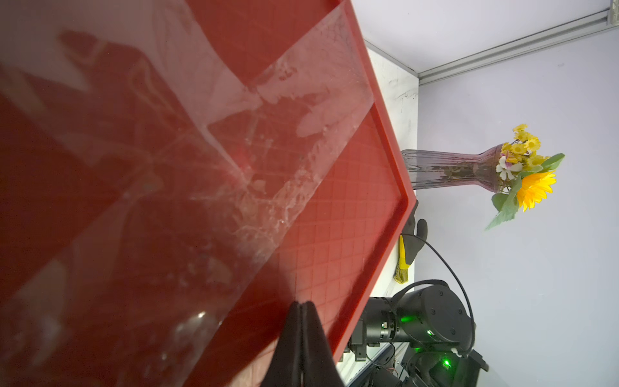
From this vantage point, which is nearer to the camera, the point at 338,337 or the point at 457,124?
the point at 338,337

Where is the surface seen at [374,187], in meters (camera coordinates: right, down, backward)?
(0.041, -0.002, -0.126)

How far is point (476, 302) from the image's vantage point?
0.629m

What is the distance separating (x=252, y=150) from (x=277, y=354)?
0.060 m

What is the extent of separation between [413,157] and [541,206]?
0.320 m

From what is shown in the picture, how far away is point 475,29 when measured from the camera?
1.572ft

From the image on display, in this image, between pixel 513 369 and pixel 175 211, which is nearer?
pixel 175 211

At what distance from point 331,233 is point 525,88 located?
72.2 centimetres

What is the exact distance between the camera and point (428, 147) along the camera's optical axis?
0.688 meters

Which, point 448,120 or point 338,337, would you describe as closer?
point 338,337

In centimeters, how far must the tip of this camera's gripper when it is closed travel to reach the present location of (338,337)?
3.2

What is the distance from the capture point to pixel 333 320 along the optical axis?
11.3 centimetres

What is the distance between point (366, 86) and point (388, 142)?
0.107ft

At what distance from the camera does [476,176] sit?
0.451 meters

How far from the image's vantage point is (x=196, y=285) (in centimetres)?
6.2

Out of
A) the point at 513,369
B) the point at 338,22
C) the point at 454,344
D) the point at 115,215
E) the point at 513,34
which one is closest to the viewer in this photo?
the point at 115,215

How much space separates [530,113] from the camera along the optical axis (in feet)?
1.723

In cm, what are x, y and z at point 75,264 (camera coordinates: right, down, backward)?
(-4.9, 1.5, -4.7)

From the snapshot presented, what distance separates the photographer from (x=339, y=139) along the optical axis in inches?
3.94

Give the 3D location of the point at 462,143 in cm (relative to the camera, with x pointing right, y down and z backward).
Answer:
(45.3, -12.8, -62.5)

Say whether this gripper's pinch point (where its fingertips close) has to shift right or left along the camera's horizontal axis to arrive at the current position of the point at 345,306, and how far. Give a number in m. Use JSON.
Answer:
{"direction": "right", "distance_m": 0.022}

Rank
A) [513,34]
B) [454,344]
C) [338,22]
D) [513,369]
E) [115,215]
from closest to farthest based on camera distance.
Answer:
[115,215] → [338,22] → [454,344] → [513,34] → [513,369]

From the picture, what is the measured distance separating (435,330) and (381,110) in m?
0.268

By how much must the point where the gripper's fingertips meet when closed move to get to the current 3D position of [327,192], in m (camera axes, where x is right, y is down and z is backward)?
(0.010, -0.050, -0.001)

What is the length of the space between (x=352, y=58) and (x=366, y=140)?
0.121 ft

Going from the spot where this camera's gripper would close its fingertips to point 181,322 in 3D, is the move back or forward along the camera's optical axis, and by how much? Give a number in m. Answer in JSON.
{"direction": "back", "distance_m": 0.035}

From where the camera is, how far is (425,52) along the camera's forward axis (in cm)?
56.2
